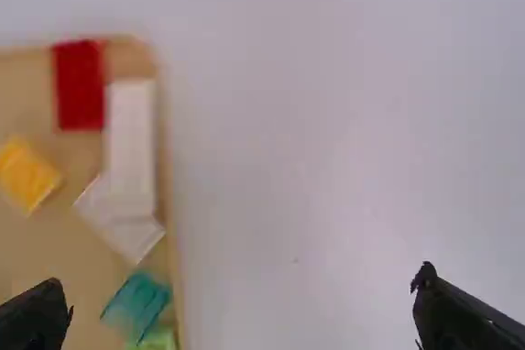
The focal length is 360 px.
Estimate how far the yellow block sits to the left or right of the gripper tips. Answer: 0.154 m left
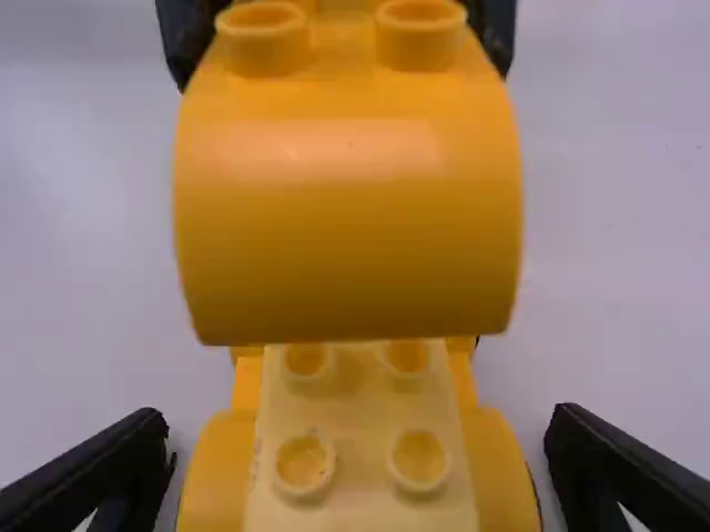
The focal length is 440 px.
Estimate how far the yellow rounded block at pixel x=350, y=222 sits to the left or right of the gripper tips. Answer: 0.001 m left
